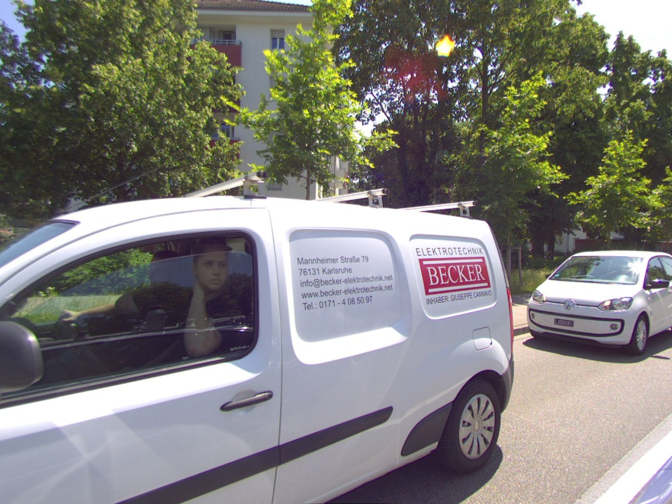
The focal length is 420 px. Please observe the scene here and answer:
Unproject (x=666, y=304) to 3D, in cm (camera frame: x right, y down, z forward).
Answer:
(513, 79, 628)

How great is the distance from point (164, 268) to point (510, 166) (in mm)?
12346

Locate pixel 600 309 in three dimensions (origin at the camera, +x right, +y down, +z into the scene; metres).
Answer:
(3.79, 0.79, 5.83)

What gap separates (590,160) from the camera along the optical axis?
902 inches

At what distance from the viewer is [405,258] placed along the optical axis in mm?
2533

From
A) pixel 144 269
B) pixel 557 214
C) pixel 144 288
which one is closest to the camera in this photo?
pixel 144 269

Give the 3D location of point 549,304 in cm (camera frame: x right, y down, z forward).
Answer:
(336, 80, 644)

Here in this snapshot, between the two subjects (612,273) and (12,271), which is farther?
(612,273)

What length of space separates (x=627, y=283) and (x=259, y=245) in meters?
6.24

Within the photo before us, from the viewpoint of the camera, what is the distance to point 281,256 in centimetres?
200

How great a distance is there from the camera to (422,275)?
2.59 meters

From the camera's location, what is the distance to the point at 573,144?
75.8 ft

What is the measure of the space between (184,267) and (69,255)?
399mm

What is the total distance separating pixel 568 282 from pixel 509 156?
734 cm

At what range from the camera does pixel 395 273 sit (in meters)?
2.47

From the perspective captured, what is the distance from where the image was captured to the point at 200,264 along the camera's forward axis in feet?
6.29

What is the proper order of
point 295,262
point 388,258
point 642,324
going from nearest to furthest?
point 295,262 → point 388,258 → point 642,324

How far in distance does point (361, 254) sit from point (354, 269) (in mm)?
94

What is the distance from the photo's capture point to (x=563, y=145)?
78.3 ft

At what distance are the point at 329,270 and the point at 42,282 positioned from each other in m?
1.22

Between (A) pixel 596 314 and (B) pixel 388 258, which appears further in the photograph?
(A) pixel 596 314

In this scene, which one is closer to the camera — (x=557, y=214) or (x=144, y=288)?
(x=144, y=288)

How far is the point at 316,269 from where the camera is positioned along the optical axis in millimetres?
2098
